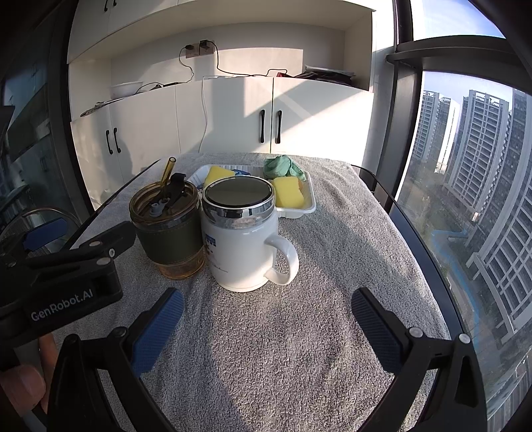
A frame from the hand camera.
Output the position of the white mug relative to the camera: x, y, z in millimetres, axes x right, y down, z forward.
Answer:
(-23, 11, 198)
